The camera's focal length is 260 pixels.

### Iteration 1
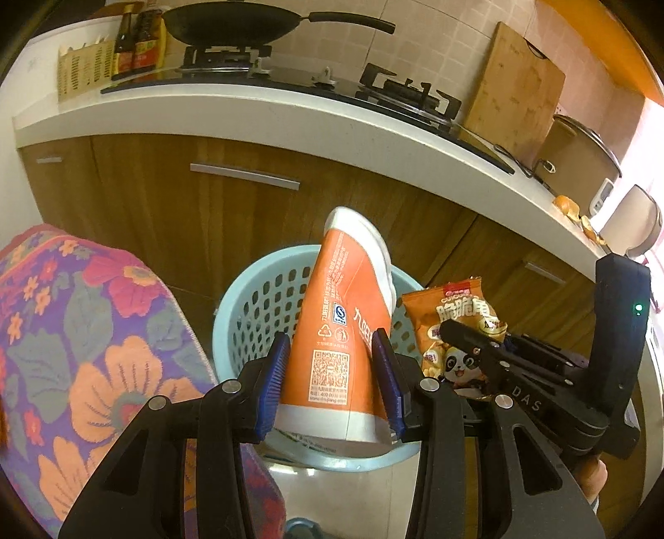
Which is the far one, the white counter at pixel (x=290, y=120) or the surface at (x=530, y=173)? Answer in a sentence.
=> The surface at (x=530, y=173) is further away.
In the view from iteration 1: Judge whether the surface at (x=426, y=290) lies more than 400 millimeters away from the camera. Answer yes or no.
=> no

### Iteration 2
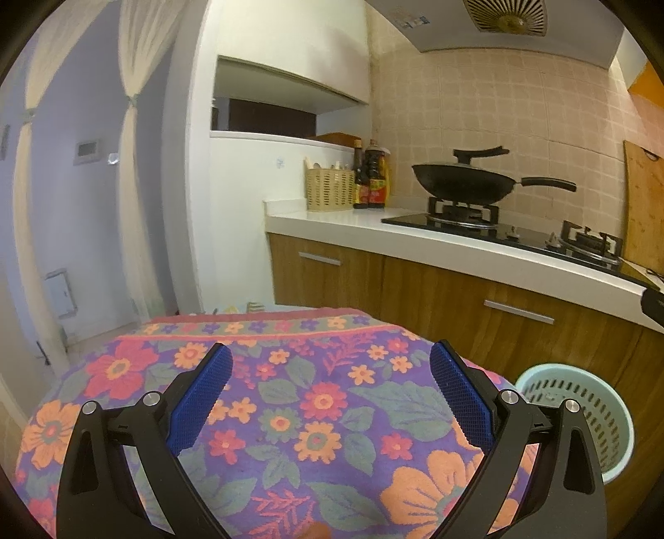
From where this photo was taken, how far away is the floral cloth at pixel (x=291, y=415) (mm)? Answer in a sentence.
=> It's 213 millimeters away.
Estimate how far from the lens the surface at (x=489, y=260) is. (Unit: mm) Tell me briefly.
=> Maybe 372 millimeters.
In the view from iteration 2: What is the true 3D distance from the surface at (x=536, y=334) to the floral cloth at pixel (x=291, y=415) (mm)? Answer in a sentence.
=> I'd say 432 millimeters.
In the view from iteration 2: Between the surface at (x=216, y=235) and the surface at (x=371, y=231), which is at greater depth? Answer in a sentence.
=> That would be the surface at (x=216, y=235).
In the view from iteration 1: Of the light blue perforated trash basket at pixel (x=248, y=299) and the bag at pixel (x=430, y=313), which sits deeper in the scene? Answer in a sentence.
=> The light blue perforated trash basket is farther.
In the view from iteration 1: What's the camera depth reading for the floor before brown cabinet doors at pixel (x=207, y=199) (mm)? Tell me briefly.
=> 310 millimeters or so.
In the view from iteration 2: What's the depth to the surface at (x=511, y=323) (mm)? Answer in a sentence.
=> It's roughly 378 millimeters from the lens.
